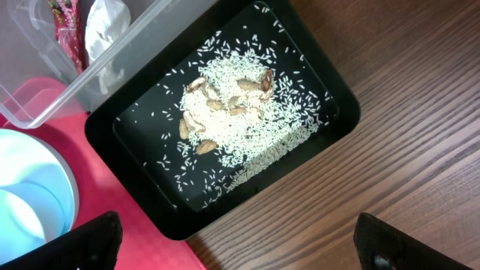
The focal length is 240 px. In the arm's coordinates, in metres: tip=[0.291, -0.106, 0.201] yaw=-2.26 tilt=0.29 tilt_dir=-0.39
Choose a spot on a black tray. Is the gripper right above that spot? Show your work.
Black tray: at (129, 145)
Where the gripper would land: (253, 137)
Gap right in the image ≈ -0.164 m
Gap up in the image ≈ -0.015 m
Image right, in the arm's axes = (cos(yaw), sin(yaw)) = (cos(-2.26), sin(-2.26)) = (-0.636, -0.772)
Image up, in the arm's axes = (-sin(yaw), cos(yaw)) = (0.772, -0.636)
Move = gap right × image right + gap up × image up = -0.164 × (-0.636, -0.772) + (-0.015) × (0.772, -0.636) = (0.093, 0.136) m
Target = tip + move = (0.291, -0.106) + (0.093, 0.136) = (0.384, 0.030) m
Length of the move = √(0.093² + 0.136²) = 0.165 m
Lined up (within 0.02 m)? 0.165 ≥ 0.02, so no
